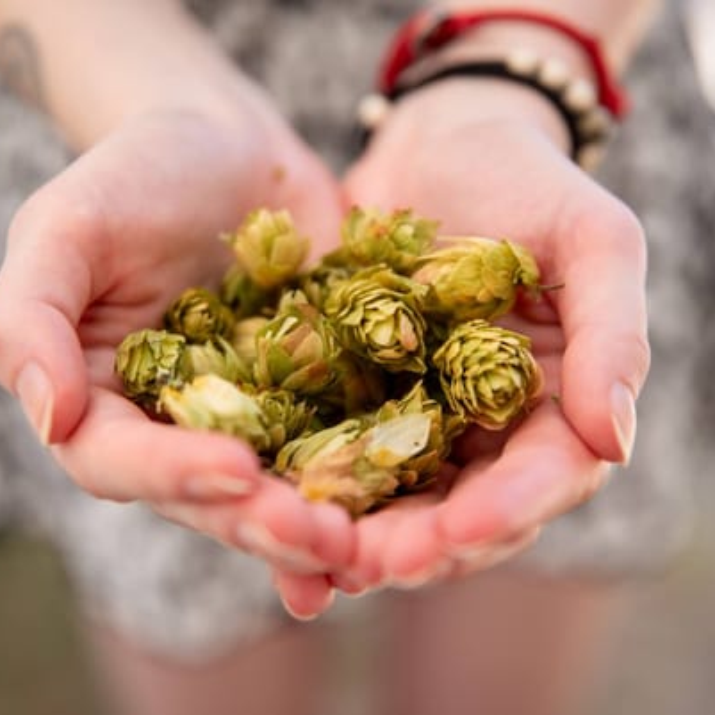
Q: how far away is the black beaded bracelet at <532, 77> from the camera in this shot
[mm]
A: ~524 millimetres
Q: Can you tell how far the green hop cone at <353, 460> is from the camera, in mm?
A: ~422 millimetres
Q: Estimate how far from the lens point <220, 453> is. [mm]
A: ~382 millimetres
Q: I'd like the distance from the camera to point <221, 95>. [mm]
A: ~513 millimetres
Q: Point <72, 394> is how far from the camera, in mm?
A: ~400 millimetres
Q: How far from the camera would you say point <172, 132> is, in mm?
A: ~481 millimetres
Q: Measure how far the black beaded bracelet at <532, 77> and the green hop cone at <353, 460> are from each other. [mm]
A: ~160 millimetres
